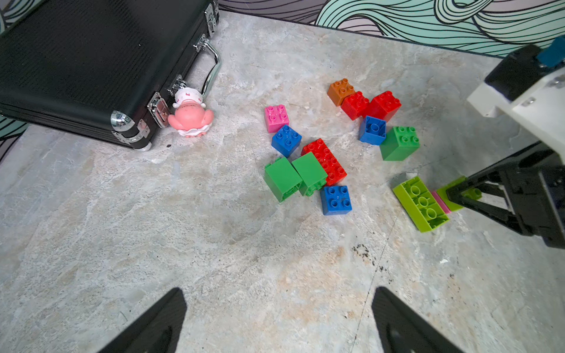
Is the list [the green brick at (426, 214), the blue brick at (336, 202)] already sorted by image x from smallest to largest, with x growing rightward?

No

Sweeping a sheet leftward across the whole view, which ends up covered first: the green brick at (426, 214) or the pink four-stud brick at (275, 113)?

The green brick

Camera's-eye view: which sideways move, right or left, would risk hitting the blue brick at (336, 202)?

Right

